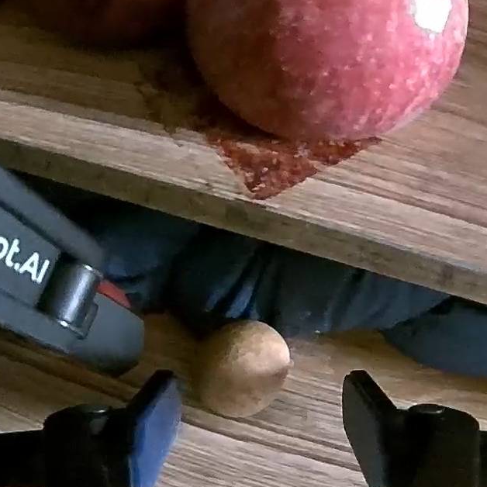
Check whether the width of the brown fruit is under 0.04 meters. Reply YES or NO.
Answer:
YES
Please report the distance between the lens and the brown fruit.
Answer:
0.155 meters
